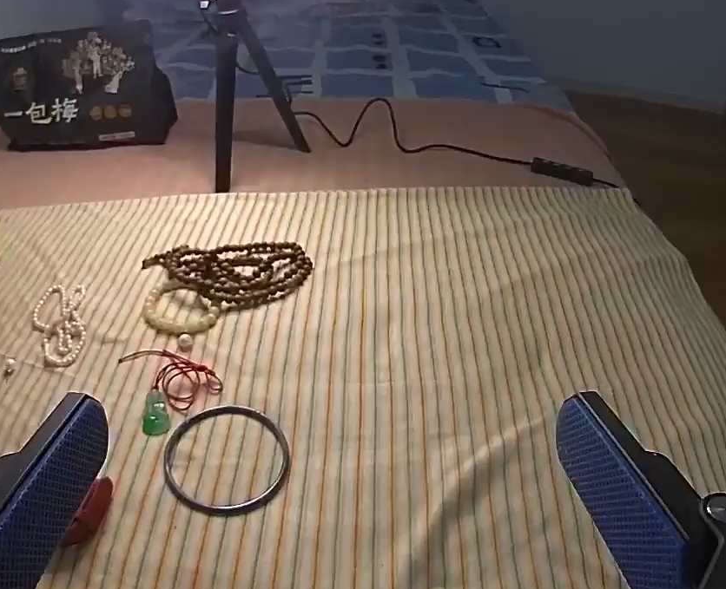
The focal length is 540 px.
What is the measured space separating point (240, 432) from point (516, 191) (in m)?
0.347

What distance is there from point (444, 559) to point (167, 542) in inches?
5.40

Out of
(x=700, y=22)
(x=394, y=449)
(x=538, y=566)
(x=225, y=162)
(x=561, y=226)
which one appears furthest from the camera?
(x=700, y=22)

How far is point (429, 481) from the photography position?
0.272 m

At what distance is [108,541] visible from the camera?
9.10 inches

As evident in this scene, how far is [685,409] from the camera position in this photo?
302 millimetres

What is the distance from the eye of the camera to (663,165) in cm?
130.7

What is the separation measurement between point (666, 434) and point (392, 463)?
175 mm

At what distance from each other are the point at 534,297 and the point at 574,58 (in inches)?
60.59

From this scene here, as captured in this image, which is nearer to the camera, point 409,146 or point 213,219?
point 213,219

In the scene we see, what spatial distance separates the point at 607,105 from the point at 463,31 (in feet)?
2.660

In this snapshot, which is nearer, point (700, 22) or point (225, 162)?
point (225, 162)

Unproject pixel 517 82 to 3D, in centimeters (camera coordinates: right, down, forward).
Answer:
(25.6, -33.9, 79.5)

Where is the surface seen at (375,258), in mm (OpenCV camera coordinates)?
(10, -27, 412)

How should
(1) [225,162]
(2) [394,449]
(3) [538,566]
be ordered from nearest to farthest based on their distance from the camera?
(3) [538,566]
(2) [394,449]
(1) [225,162]

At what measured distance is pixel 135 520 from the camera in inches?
9.56

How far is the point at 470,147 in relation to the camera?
1.893 ft

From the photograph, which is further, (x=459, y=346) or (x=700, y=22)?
(x=700, y=22)

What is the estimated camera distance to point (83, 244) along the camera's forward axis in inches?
16.46

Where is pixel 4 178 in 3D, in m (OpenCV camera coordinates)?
(-0.417, -0.127, 0.510)

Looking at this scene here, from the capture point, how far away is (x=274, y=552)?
0.238 m

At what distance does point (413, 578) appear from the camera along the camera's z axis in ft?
0.757

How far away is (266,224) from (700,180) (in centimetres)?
133.0
